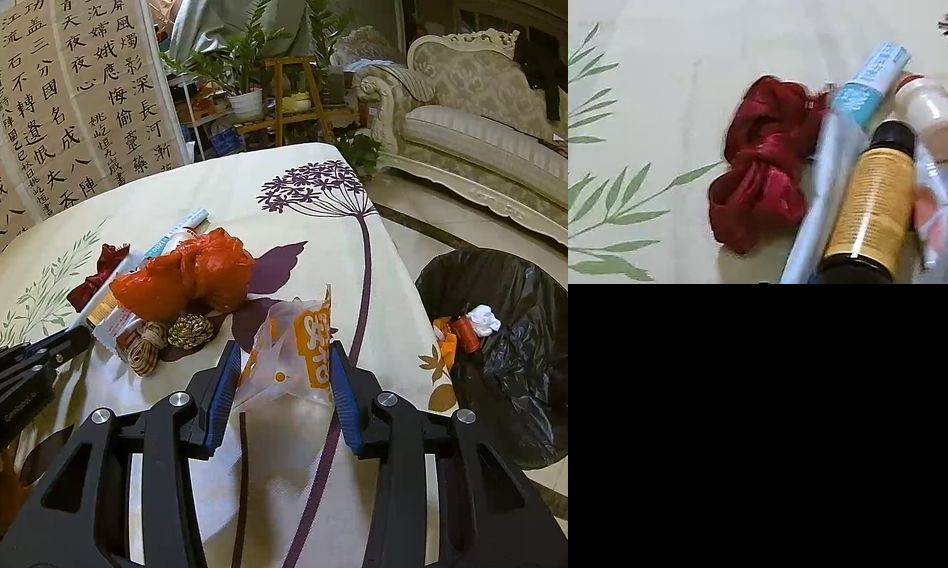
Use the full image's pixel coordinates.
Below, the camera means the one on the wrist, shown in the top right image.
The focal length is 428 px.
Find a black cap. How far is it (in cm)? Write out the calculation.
Location: (894, 136)
Edges: (874, 132), (915, 141)
Size in the image = √((915 - 874)² + (141 - 132)²) = 42 px
Real size ≈ 1.6 cm
Distance from the camera = focal length × real size / size in the image = 428 × 1.6 / 42 = 16.3 cm
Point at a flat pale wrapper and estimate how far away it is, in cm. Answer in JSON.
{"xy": [945, 238], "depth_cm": 13.0}
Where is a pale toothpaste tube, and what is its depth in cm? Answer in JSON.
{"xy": [832, 154], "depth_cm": 15.0}
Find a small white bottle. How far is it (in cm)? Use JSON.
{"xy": [930, 119], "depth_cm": 16.6}
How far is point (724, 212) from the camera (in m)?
0.13
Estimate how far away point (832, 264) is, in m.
0.12
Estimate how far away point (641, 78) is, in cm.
20.3
